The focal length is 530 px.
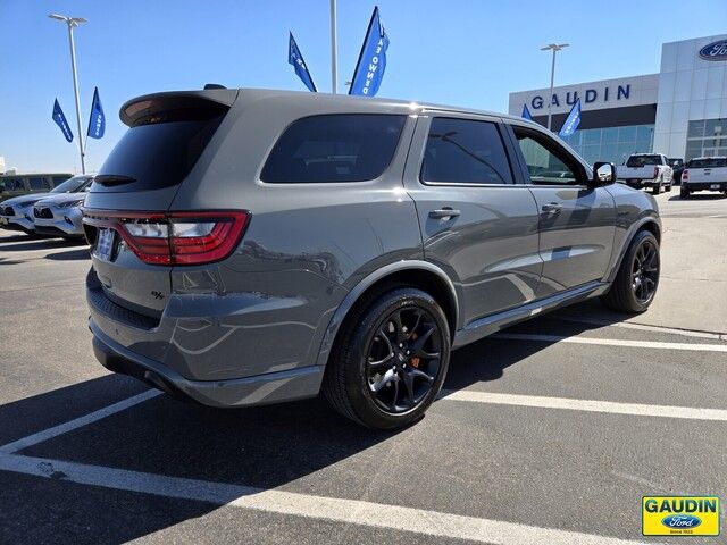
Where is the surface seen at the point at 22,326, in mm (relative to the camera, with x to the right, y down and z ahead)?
(-3398, 537, 5301)

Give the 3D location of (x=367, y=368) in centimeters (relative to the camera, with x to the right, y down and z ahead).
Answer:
(2, 50, 280)

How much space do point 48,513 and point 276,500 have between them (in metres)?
0.99

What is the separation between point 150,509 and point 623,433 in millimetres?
2506

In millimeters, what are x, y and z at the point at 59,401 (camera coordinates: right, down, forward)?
(-2026, 860, 3551)

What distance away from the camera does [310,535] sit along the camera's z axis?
7.25 ft

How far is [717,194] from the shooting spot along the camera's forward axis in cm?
2388

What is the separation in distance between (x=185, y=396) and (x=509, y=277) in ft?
7.38

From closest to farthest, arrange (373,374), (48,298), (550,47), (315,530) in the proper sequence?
(315,530) < (373,374) < (48,298) < (550,47)

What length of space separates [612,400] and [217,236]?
8.87ft

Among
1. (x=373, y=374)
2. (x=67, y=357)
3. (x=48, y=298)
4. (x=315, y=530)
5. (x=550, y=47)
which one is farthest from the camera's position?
(x=550, y=47)

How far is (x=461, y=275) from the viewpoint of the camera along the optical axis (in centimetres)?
325

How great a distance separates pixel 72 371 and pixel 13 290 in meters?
3.81

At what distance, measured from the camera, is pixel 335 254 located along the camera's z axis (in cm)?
255

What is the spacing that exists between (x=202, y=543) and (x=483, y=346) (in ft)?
9.58

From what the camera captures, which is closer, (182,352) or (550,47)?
(182,352)

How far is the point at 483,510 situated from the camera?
2354 millimetres

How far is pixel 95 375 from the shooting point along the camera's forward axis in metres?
4.00

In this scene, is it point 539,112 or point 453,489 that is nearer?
point 453,489

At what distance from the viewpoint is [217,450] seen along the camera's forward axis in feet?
9.48

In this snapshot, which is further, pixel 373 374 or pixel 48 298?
pixel 48 298

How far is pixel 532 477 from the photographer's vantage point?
102 inches

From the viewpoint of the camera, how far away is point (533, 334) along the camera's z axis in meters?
4.88
